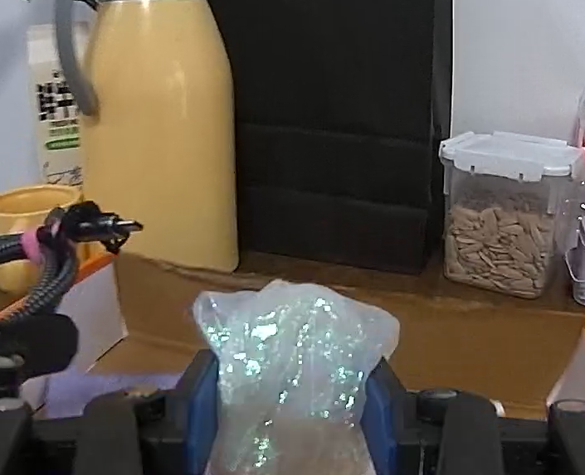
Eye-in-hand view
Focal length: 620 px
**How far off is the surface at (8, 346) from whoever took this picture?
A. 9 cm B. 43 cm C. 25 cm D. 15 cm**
D.

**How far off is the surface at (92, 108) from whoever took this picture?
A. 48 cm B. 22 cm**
A.

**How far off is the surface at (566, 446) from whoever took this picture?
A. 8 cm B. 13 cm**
A.

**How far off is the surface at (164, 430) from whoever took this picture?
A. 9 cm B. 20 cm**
A.

